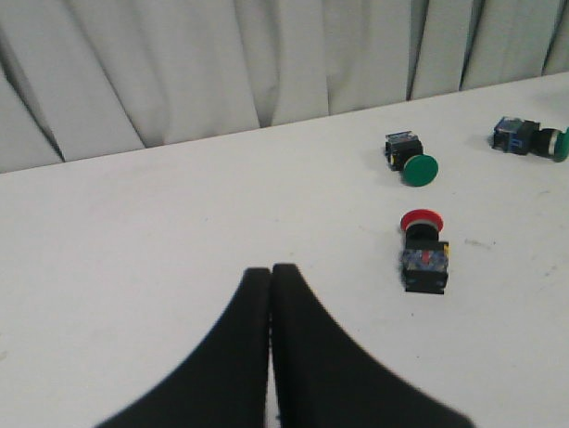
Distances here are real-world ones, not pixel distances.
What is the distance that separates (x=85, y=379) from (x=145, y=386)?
0.173 feet

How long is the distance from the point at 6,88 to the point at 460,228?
56.6 cm

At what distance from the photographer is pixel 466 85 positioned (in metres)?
0.678

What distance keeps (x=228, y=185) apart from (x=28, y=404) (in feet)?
0.994

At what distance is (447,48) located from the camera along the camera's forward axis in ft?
2.038

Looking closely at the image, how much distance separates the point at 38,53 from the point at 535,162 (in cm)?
60.2

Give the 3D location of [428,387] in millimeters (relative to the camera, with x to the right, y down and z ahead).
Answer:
(103, 124, 335)

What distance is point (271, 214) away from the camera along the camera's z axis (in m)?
0.509

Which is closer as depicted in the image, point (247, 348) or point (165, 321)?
point (247, 348)

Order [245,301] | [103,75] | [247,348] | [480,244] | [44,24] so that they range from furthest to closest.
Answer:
[103,75] > [44,24] > [480,244] > [245,301] > [247,348]

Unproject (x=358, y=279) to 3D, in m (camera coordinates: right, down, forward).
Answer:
(0.068, 0.060, 0.422)

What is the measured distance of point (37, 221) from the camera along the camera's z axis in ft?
1.808

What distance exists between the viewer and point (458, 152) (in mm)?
563

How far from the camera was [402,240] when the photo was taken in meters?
0.454

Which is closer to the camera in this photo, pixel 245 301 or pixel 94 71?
pixel 245 301

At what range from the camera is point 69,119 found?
2.006 feet

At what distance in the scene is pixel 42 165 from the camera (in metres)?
0.656

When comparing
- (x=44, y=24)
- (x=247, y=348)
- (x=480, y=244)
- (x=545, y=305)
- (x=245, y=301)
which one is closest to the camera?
(x=247, y=348)

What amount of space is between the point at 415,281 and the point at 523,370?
0.327 ft

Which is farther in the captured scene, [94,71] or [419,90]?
[419,90]

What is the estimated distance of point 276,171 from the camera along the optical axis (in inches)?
22.68

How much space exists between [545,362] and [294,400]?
1.091 ft

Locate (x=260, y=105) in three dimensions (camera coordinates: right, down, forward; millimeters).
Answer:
(-34, -156, 646)
